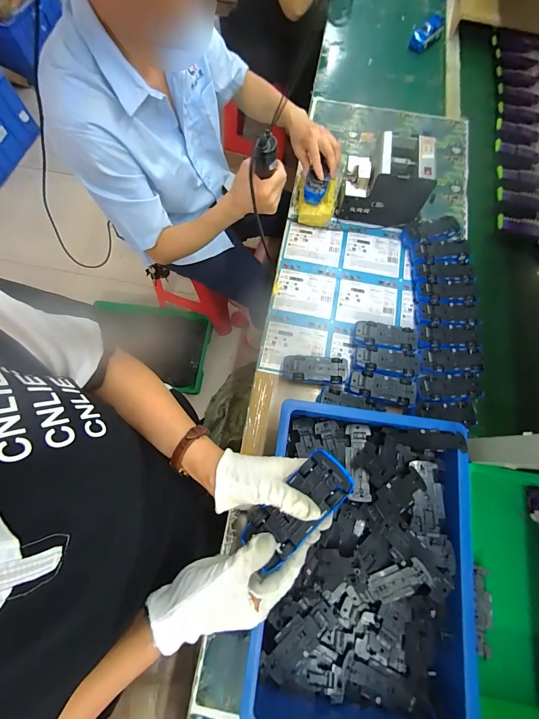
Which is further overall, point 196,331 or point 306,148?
point 196,331

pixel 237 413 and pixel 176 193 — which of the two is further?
pixel 237 413

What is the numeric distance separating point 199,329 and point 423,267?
97.0 centimetres

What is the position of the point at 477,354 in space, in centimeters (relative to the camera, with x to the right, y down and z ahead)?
(42.2, -1.0, 61.5)

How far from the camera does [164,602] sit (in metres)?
0.287

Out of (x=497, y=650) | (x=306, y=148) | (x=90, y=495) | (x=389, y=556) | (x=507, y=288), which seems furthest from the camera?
(x=507, y=288)

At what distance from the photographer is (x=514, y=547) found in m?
0.551

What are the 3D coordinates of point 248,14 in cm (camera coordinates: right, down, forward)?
(-9.1, -147.2, 129.1)

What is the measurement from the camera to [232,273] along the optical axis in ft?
2.957

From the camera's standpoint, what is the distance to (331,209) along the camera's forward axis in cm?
72.3

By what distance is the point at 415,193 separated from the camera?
662 millimetres

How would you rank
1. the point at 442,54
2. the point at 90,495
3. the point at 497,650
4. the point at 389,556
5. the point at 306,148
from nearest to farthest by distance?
the point at 90,495 → the point at 389,556 → the point at 497,650 → the point at 306,148 → the point at 442,54

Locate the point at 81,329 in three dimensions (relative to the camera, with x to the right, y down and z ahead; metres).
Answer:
(-0.206, -0.033, 0.331)

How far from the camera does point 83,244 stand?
5.520 feet

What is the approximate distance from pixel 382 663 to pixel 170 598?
0.372 meters

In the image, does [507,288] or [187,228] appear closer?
[187,228]

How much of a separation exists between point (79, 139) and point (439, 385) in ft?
2.611

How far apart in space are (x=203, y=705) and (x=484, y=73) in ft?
5.583

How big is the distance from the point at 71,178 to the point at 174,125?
4.524 ft

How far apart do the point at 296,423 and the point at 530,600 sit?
508mm

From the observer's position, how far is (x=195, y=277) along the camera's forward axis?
93.6 centimetres

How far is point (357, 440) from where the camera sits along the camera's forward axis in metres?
0.532

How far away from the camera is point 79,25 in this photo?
1.552 ft
